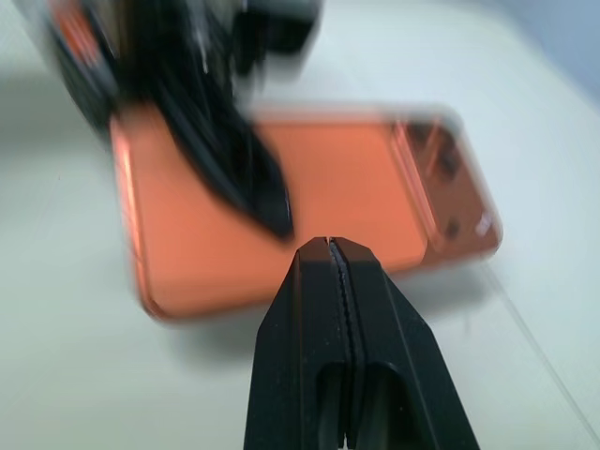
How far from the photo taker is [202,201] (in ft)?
0.43

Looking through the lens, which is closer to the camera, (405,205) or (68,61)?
(68,61)

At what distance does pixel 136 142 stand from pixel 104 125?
14 mm

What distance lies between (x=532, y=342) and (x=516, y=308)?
19mm

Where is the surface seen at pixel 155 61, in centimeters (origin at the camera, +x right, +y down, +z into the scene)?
(-4.9, -5.7, 12.8)

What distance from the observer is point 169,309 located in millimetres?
112

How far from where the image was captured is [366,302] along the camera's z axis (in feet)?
0.22

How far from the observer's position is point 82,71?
12.2 centimetres

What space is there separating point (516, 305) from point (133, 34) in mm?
228

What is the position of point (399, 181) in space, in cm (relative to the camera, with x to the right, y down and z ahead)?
(4.9, -2.0, 17.2)

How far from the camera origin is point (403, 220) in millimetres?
164

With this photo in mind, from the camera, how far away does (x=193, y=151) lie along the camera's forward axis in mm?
130

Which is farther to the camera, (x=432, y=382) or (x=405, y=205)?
(x=405, y=205)

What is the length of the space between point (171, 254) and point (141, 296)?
0.02m

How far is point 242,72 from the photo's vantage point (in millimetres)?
168

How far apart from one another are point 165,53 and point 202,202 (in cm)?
5.3

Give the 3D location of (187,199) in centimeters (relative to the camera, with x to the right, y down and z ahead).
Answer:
(-3.8, -0.9, 12.9)

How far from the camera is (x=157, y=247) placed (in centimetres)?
11.9

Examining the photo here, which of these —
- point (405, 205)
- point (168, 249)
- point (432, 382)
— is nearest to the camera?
point (432, 382)

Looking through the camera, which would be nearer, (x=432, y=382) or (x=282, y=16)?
(x=432, y=382)

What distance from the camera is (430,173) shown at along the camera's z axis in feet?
0.59

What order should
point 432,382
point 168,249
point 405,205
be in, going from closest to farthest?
point 432,382 < point 168,249 < point 405,205
